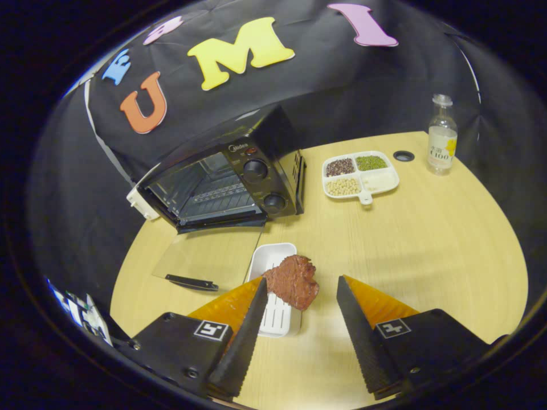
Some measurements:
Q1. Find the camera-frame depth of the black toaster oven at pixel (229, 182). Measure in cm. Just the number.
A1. 50.4

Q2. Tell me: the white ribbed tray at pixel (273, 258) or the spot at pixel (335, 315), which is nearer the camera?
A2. spot at pixel (335, 315)

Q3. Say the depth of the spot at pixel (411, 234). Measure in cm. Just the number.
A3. 23.1

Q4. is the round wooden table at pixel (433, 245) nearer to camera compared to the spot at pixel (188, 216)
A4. Yep

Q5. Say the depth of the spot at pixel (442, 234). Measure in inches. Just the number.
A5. 7.8

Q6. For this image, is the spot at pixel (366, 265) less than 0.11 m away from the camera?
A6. Nope

